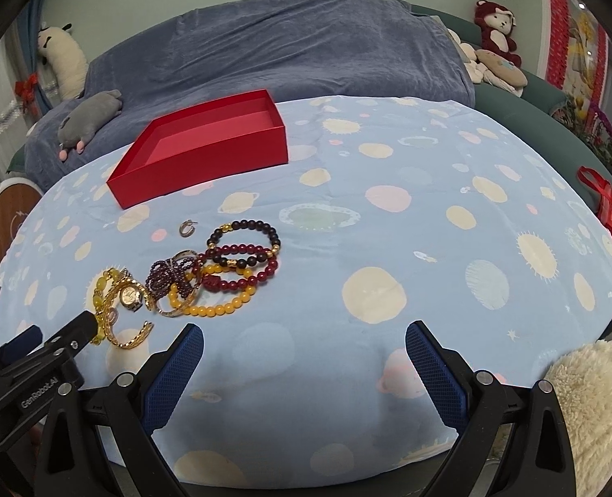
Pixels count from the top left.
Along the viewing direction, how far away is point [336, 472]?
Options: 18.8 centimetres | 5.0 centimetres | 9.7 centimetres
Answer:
9.7 centimetres
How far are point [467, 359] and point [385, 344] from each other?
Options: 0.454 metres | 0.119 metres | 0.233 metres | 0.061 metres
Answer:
0.061 metres
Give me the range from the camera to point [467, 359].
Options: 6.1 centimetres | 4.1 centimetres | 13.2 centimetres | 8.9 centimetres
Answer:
13.2 centimetres
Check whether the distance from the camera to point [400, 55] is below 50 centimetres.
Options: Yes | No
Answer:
No
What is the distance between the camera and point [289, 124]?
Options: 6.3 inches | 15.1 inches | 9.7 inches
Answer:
15.1 inches
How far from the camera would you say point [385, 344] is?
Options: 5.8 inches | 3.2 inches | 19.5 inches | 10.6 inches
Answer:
5.8 inches
